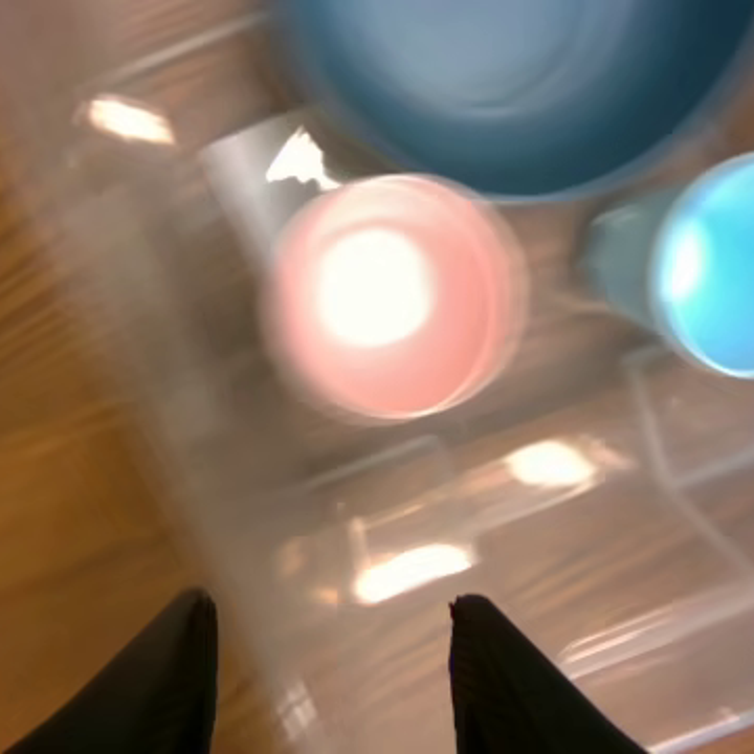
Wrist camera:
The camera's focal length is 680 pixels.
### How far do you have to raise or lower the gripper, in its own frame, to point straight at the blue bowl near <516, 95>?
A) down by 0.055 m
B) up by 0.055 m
B

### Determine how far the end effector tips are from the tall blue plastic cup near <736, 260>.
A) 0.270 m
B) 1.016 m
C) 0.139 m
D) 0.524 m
A

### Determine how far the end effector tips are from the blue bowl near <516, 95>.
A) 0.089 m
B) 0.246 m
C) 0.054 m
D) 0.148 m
B

